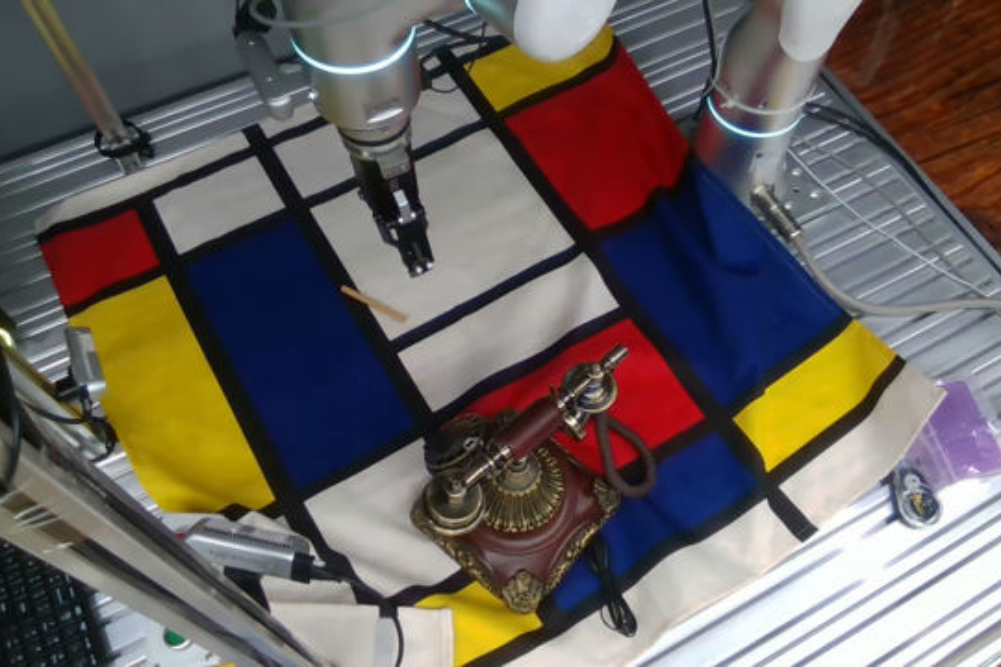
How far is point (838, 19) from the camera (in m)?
0.933
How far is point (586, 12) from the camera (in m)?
0.638
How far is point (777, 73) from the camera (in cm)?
98.8
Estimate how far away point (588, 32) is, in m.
0.659
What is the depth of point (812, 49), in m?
0.960
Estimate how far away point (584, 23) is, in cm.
64.6
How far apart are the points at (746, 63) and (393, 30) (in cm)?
49.3
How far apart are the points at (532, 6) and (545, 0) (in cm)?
1.0
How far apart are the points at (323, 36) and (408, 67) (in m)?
0.091
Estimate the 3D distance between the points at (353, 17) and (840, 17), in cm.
56.6
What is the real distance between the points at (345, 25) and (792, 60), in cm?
55.0
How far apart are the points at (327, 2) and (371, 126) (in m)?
0.136
